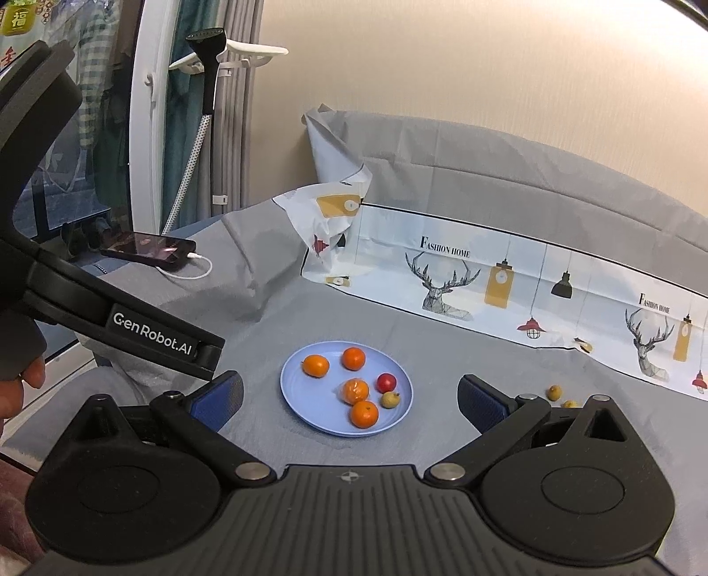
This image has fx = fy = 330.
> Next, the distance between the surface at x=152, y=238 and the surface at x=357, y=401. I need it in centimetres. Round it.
~41 centimetres
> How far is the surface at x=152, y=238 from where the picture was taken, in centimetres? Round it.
~46 centimetres
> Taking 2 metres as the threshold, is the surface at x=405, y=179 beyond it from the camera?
No
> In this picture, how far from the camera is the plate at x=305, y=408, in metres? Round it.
~0.44 metres
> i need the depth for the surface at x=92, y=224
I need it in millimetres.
~1856 millimetres
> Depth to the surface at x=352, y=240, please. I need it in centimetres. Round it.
~86 centimetres
